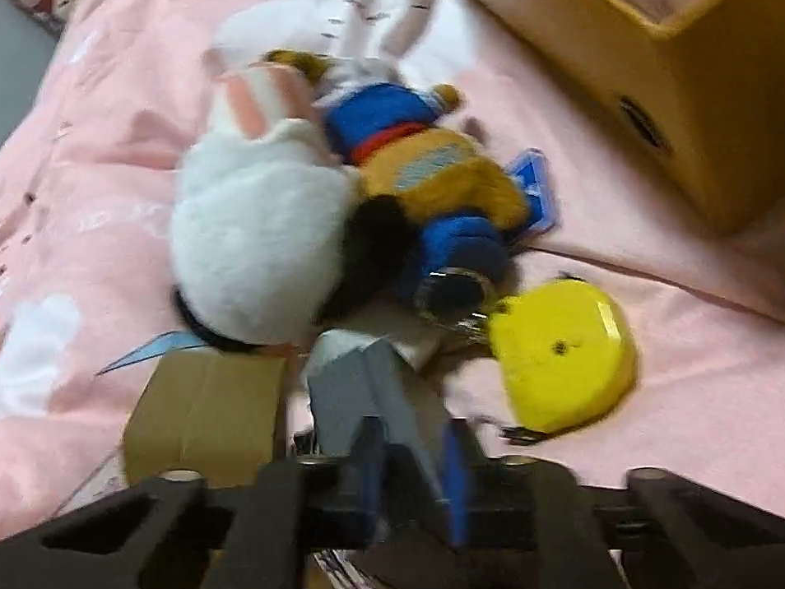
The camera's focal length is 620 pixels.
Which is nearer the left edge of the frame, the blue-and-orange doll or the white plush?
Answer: The white plush.
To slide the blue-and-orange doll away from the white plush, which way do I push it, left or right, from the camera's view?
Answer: Right.
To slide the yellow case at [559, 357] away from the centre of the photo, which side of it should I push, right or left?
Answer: Left.
